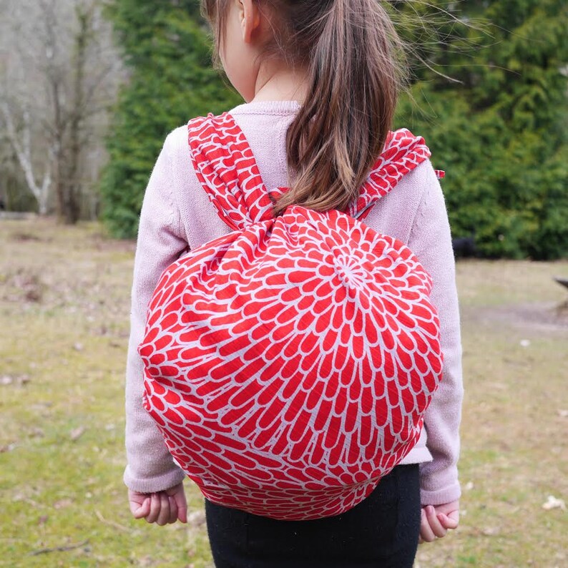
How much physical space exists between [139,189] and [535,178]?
29.8ft

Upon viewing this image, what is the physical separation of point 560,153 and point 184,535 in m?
14.8

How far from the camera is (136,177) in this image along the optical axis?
47.8ft

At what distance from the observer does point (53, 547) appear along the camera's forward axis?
3.00 m

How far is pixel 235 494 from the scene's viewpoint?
1.13 m

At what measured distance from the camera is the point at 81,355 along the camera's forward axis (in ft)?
19.4

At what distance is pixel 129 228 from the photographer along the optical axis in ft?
50.5

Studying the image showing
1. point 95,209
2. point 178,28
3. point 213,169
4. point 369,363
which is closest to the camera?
point 369,363

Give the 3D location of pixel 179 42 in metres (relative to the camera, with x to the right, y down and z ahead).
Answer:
(-2.32, -5.38, 14.55)

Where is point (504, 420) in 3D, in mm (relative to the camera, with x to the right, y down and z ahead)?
(1634, 1015, 4836)

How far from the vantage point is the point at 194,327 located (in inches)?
41.2

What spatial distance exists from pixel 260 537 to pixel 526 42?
15.1 metres

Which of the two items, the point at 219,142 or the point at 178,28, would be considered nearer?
the point at 219,142

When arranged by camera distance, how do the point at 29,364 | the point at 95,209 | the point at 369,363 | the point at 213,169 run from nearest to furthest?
1. the point at 369,363
2. the point at 213,169
3. the point at 29,364
4. the point at 95,209

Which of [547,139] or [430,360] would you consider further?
[547,139]

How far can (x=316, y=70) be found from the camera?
1.22m

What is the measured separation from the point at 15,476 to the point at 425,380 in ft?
10.5

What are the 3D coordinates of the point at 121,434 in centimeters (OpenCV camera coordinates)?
(-106, 98, 426)

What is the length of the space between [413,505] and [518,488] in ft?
9.25

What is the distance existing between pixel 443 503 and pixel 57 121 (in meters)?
20.6

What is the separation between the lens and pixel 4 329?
6.57 meters

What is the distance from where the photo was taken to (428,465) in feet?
4.65

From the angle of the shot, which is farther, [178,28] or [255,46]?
[178,28]
